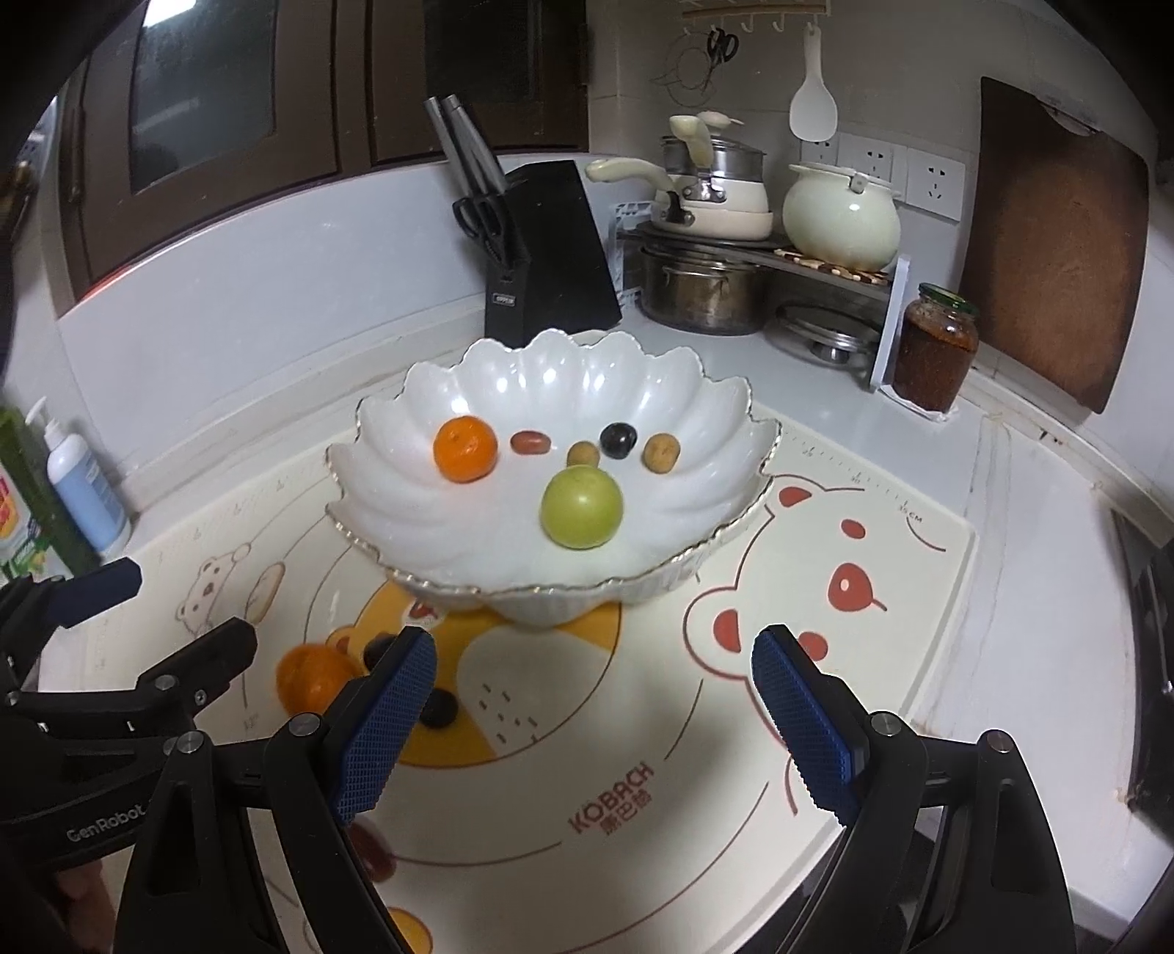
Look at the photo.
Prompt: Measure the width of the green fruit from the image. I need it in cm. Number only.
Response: 4.7

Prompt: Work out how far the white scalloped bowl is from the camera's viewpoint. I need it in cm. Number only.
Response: 27.7

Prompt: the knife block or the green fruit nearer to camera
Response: green fruit

